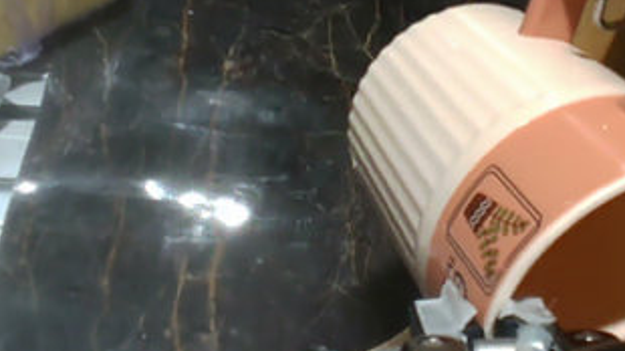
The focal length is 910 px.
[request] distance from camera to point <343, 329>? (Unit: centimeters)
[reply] about 39.2 centimeters
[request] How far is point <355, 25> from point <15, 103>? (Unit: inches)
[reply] about 7.2 inches
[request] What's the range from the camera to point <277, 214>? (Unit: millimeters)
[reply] about 423 millimeters
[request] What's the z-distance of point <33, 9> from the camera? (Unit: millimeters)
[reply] about 437 millimeters
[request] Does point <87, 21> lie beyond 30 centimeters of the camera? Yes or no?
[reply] yes
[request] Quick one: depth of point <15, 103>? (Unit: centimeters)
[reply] about 45.2 centimeters
